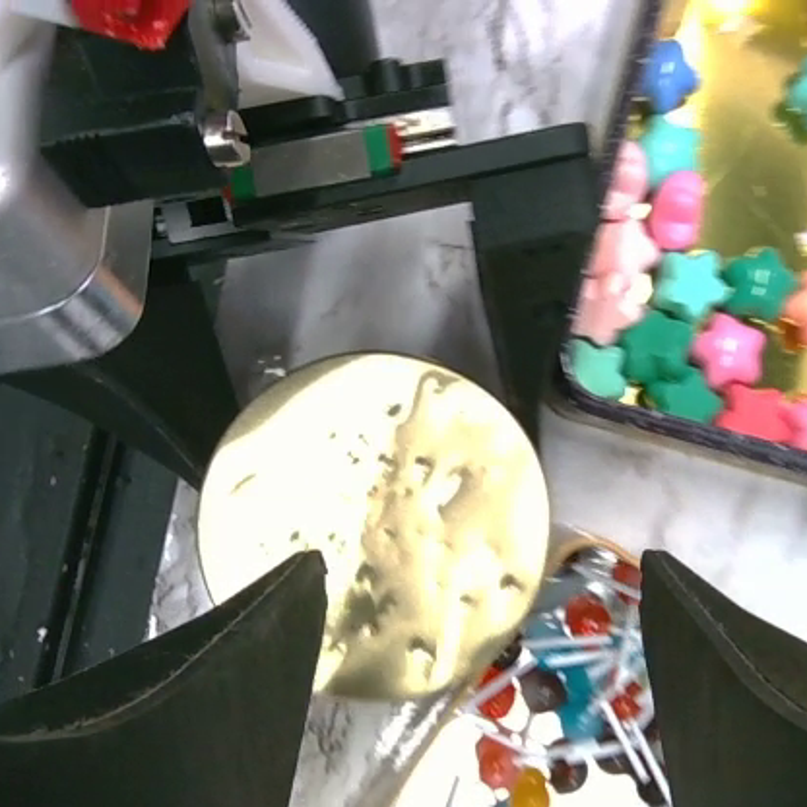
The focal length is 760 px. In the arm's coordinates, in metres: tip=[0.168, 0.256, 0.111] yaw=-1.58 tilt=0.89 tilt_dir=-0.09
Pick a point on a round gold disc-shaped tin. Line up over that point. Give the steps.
Round gold disc-shaped tin: pixel (375, 460)
Where the gripper would land: (474, 557)
Error right in the image ≈ -0.023 m
Error up in the image ≈ 0.023 m
Image right, in the arm's axes = (cos(yaw), sin(yaw)) = (cos(-1.58), sin(-1.58)) = (-0.009, -1.000)
Image up, in the arm's axes = (-sin(yaw), cos(yaw)) = (1.000, -0.009)
Move = error right × image right + error up × image up = -0.023 × (-0.009, -1.000) + 0.023 × (1.000, -0.009) = (0.023, 0.023) m
Goal = tip + move = (0.168, 0.256) + (0.023, 0.023) = (0.191, 0.279) m
Distance to move = √(0.023² + 0.023²) = 0.033 m
Already lined up (within 0.02 m)? 0.033 ≥ 0.02, so no
